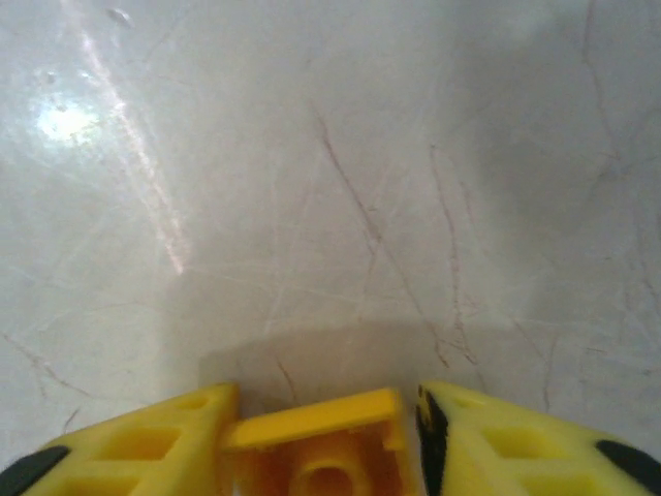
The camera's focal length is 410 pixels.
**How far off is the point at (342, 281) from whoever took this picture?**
0.084 m

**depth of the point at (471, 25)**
0.070 m

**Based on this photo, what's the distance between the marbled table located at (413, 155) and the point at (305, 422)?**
0.054 m

